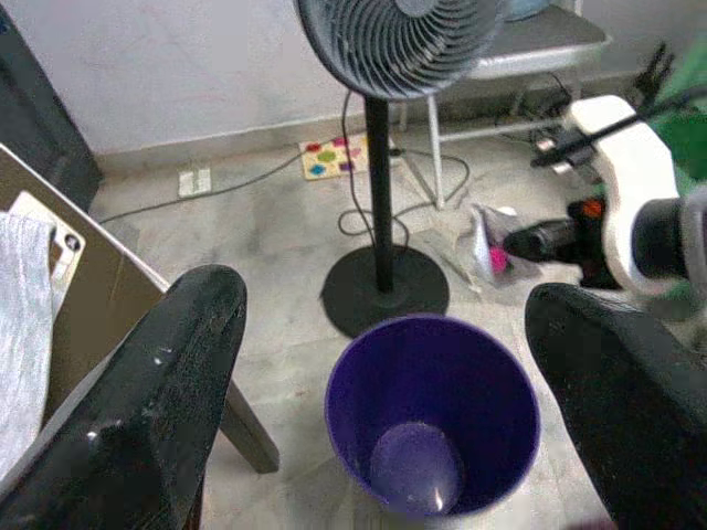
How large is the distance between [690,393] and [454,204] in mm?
1175

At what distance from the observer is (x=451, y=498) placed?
75.6 centimetres

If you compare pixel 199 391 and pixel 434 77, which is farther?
pixel 434 77

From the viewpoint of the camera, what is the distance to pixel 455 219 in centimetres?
116.7

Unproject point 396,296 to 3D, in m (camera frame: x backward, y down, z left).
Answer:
(-1.001, 0.067, -0.088)

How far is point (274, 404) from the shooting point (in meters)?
0.886

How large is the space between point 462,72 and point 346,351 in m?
0.397

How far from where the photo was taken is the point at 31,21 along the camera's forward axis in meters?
1.059

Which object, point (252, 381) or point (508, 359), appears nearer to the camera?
point (508, 359)

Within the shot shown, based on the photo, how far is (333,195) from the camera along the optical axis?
4.072 ft

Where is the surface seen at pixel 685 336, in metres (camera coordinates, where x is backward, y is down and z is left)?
(-0.928, 0.144, -0.682)

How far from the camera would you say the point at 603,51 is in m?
0.980

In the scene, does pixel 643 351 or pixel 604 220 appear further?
pixel 604 220

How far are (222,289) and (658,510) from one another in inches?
3.07

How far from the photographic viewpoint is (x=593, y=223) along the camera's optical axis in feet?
0.996

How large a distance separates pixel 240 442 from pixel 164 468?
2.280 ft

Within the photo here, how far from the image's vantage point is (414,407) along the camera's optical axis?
0.819 m

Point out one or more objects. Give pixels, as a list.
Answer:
- bin [431, 409]
